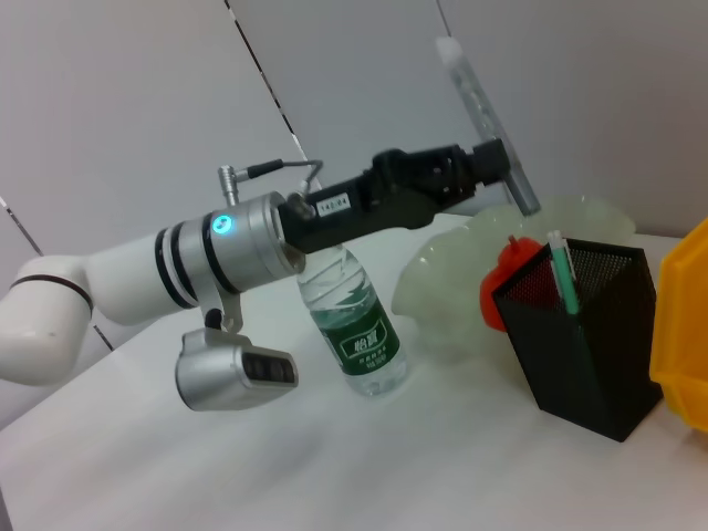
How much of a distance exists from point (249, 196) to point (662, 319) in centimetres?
75.1

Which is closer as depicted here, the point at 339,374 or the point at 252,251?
the point at 252,251

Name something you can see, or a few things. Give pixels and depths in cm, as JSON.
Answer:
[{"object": "pale grey wall", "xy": [145, 100], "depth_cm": 93.5}]

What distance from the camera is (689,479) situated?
1.315ft

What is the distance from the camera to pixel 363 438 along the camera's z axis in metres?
0.56

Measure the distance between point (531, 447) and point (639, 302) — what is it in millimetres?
127

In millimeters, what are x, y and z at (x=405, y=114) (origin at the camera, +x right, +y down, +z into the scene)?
(54, -188, 824)

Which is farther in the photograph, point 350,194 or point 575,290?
point 575,290

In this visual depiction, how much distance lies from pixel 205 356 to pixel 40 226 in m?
0.59

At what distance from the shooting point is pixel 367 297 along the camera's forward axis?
56.3 cm

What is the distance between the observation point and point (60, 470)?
720 mm

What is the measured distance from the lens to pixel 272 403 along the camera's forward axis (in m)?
0.66

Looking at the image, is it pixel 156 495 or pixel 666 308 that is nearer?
pixel 666 308

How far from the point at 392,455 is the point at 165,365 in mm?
410

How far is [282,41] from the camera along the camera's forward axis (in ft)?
3.06

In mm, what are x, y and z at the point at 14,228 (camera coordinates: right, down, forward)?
(-445, -50, 869)

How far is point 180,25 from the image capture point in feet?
3.11

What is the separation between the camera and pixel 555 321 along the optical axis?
1.354ft
